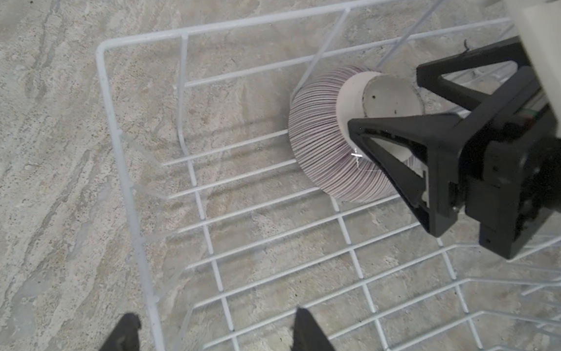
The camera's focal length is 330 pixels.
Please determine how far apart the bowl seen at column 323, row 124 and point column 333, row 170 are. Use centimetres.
Around 3.3 centimeters
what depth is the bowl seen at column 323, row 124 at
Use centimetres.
Around 25.6 centimeters
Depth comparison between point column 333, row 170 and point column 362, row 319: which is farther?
Point column 362, row 319
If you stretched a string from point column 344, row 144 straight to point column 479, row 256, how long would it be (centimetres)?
Around 19.7 centimeters
